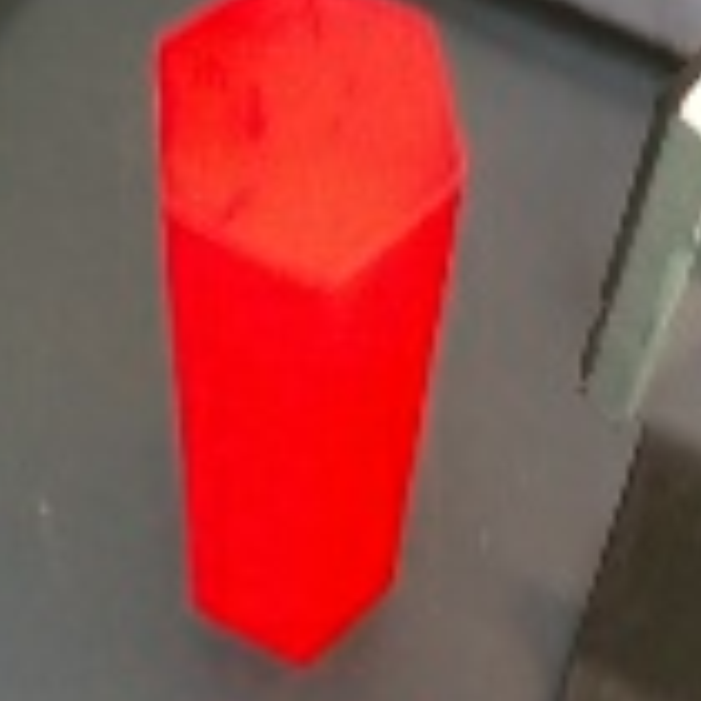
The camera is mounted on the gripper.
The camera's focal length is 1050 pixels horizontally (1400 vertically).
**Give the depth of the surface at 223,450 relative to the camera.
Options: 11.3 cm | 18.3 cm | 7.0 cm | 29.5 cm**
18.3 cm

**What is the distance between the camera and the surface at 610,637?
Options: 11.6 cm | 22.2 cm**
22.2 cm

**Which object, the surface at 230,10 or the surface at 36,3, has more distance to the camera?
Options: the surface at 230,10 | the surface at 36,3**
the surface at 36,3

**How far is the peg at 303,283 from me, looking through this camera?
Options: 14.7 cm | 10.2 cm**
14.7 cm

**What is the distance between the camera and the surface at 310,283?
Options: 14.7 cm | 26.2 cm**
14.7 cm

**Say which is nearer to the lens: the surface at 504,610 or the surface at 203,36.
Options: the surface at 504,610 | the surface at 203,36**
the surface at 203,36

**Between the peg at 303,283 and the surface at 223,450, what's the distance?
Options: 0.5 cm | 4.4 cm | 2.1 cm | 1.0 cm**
4.4 cm

